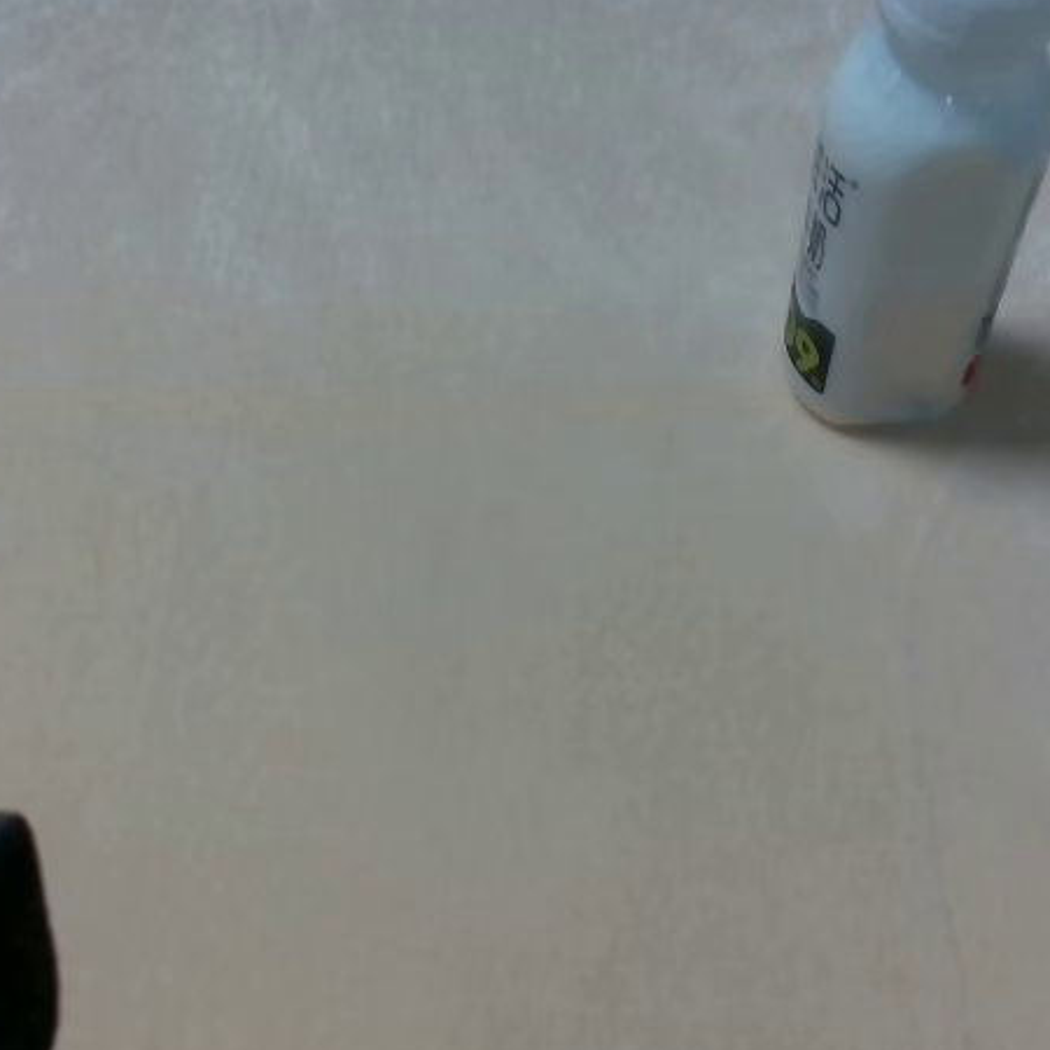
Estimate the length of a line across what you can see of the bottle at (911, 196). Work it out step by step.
Real size ≈ 5.4 cm
Opposite edges: (811, 179), (1027, 217)
Size in pixels = √((1027 − 811)² + (217 − 179)²) = 219 px
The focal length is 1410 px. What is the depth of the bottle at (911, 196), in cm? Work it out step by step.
Depth = focal length × real size ÷ size in pixels = 1410 × 5.4 ÷ 219 = 34.8 cm
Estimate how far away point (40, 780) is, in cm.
35.2
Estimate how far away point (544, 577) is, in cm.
38.7
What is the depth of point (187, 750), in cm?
35.7
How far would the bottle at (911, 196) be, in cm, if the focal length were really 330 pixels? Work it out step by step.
Depth = focal length × real size ÷ size in pixels = 330 × 5.4 ÷ 219 = 8.1 cm
